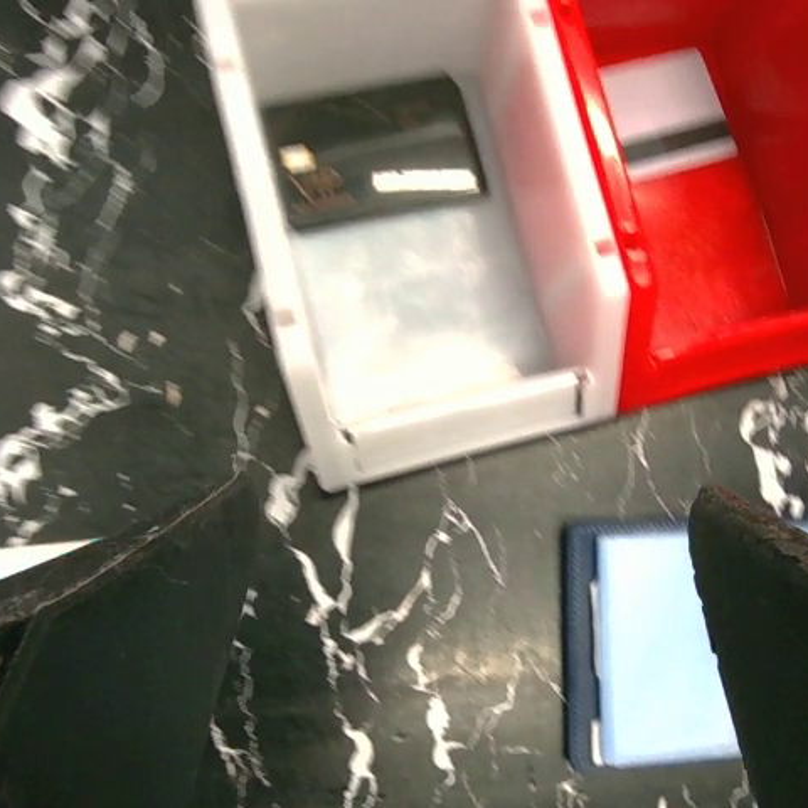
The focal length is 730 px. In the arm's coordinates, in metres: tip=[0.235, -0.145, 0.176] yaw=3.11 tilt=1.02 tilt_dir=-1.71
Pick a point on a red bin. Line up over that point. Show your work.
Red bin: at (753, 177)
Going straight down, the gripper lands at: (406, 504)
Gap right in the image ~ 0.162 m
Gap up in the image ~ 0.156 m
Image right, in the arm's axes = (cos(yaw), sin(yaw)) = (cos(3.11), sin(3.11)) = (-1.000, 0.032)
Image up, in the arm's axes = (-sin(yaw), cos(yaw)) = (-0.032, -1.000)
Move = gap right * image right + gap up * image up = 0.162 * (-1.000, 0.032) + 0.156 * (-0.032, -1.000) = (-0.167, -0.151) m
New position = tip + move = (0.235, -0.145) + (-0.167, -0.151) = (0.068, -0.296) m
Distance to move = sqrt((-0.167)**2 + (-0.151)**2) = 0.225 m
Lined up before the move (within 0.02 m)? 0.225 >= 0.02, so no
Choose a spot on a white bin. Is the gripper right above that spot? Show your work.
White bin: at (446, 310)
Going straight down, the gripper lands at: (406, 504)
Gap right in the image ~ 0.016 m
Gap up in the image ~ 0.085 m
Image right, in the arm's axes = (cos(yaw), sin(yaw)) = (cos(3.11), sin(3.11)) = (-1.000, 0.032)
Image up, in the arm's axes = (-sin(yaw), cos(yaw)) = (-0.032, -1.000)
Move = gap right * image right + gap up * image up = 0.016 * (-1.000, 0.032) + 0.085 * (-0.032, -1.000) = (-0.019, -0.084) m
New position = tip + move = (0.235, -0.145) + (-0.019, -0.084) = (0.216, -0.229) m
Distance to move = sqrt((-0.019)**2 + (-0.084)**2) = 0.086 m
Lined up (within 0.02 m)? 0.086 >= 0.02, so no
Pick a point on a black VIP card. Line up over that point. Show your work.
Black VIP card: at (376, 152)
Going straight down, the gripper lands at: (406, 504)
Gap right in the image ~ -0.017 m
Gap up in the image ~ 0.153 m
Image right, in the arm's axes = (cos(yaw), sin(yaw)) = (cos(3.11), sin(3.11)) = (-1.000, 0.032)
Image up, in the arm's axes = (-sin(yaw), cos(yaw)) = (-0.032, -1.000)
Move = gap right * image right + gap up * image up = -0.017 * (-1.000, 0.032) + 0.153 * (-0.032, -1.000) = (0.012, -0.154) m
New position = tip + move = (0.235, -0.145) + (0.012, -0.154) = (0.247, -0.299) m
Distance to move = sqrt(0.012**2 + (-0.154)**2) = 0.154 m
Lined up before the move (within 0.02 m)? 0.154 >= 0.02, so no
